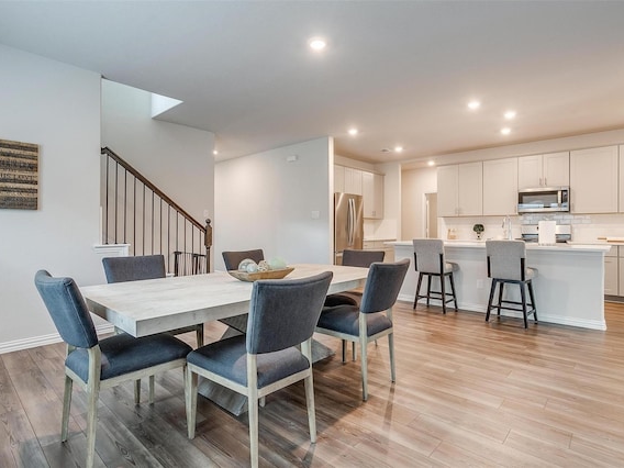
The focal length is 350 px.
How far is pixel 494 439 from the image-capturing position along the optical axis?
5.93 feet

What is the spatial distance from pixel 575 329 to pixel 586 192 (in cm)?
269

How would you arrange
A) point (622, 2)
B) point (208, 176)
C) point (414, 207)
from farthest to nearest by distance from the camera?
point (414, 207), point (208, 176), point (622, 2)

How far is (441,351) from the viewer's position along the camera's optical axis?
3.11 m

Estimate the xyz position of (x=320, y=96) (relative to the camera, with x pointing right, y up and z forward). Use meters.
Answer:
(0.09, 1.57, 3.97)

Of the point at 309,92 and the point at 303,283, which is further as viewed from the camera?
the point at 309,92

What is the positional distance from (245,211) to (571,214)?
5.75 meters

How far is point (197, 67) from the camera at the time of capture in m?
3.30

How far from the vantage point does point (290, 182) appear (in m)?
6.26

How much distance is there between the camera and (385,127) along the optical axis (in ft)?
16.9

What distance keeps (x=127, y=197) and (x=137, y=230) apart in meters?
0.46

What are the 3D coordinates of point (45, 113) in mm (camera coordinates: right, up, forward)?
(-2492, 1126, 3249)

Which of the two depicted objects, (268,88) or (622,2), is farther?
(268,88)

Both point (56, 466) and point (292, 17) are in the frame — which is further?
point (292, 17)

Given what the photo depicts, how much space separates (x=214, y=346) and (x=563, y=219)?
6.21 meters

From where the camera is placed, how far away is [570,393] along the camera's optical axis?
2.32 meters

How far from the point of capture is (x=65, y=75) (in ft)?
11.0

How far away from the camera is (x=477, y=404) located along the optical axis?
85.2 inches

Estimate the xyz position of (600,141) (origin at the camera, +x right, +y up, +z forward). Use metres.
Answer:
(4.36, 1.40, 5.31)

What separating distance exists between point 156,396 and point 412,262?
3.85 metres

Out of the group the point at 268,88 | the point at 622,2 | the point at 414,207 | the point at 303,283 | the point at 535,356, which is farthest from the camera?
the point at 414,207

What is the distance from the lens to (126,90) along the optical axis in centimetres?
471

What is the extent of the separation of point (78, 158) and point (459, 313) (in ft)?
15.3
